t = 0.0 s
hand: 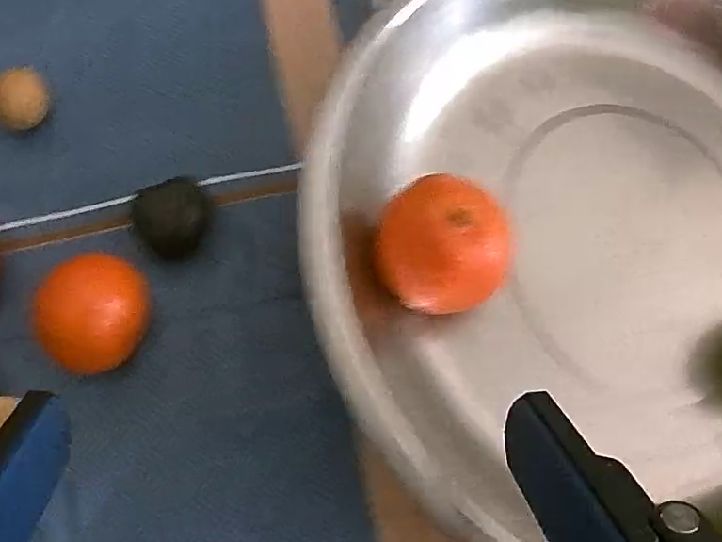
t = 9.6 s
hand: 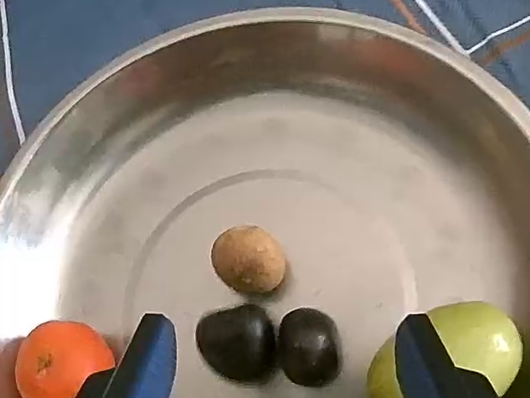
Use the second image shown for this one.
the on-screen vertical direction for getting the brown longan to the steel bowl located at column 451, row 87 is up
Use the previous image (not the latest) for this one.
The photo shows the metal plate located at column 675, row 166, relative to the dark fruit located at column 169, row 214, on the right.
